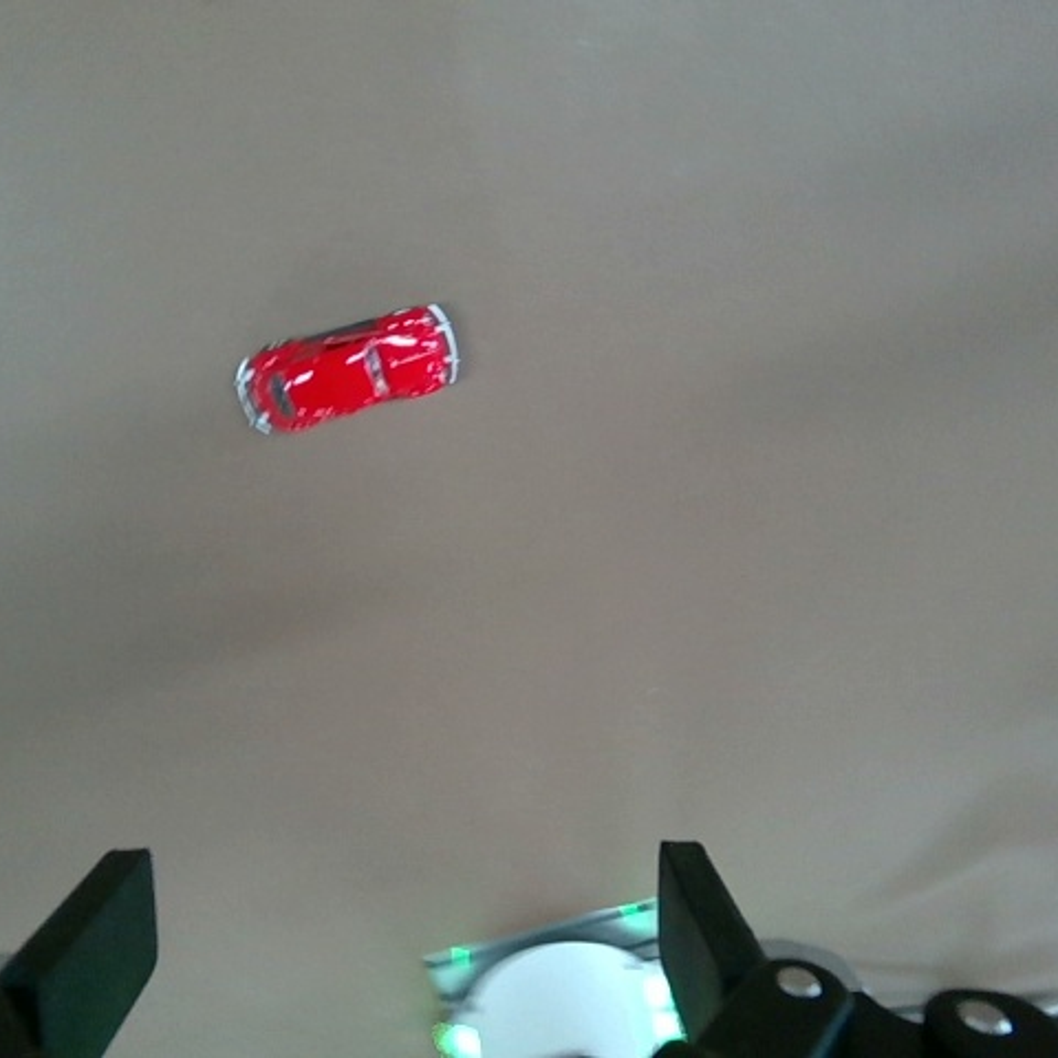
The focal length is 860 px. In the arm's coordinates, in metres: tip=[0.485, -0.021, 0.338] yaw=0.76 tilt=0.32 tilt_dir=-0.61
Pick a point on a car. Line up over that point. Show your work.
Car: at (298, 384)
Where the gripper would land: (403, 409)
Gap right in the image ~ -0.054 m
Gap up in the image ~ 0.023 m
Image right, in the arm's axes = (cos(yaw), sin(yaw)) = (cos(0.76), sin(0.76)) = (0.725, 0.689)
Image up, in the arm's axes = (-sin(yaw), cos(yaw)) = (-0.689, 0.725)
Move = gap right * image right + gap up * image up = -0.054 * (0.725, 0.689) + 0.023 * (-0.689, 0.725) = (-0.055, -0.021) m
Goal = tip + move = (0.485, -0.021) + (-0.055, -0.021) = (0.430, -0.042) m
Distance to move = sqrt((-0.055)**2 + (-0.021)**2) = 0.059 m
Lined up already (within 0.02 m)? 0.059 >= 0.02, so no
